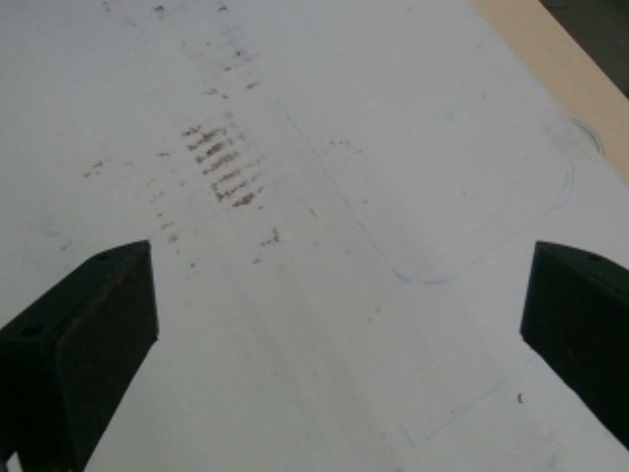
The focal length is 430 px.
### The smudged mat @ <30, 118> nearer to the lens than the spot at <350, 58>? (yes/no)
yes

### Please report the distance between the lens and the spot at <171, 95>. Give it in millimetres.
315 millimetres or so.

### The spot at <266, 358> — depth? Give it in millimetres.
Close to 266 millimetres.

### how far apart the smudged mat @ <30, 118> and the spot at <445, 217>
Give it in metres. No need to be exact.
0.31 metres

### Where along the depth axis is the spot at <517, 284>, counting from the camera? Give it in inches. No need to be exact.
12 inches from the camera.

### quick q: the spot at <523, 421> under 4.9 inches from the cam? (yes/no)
no

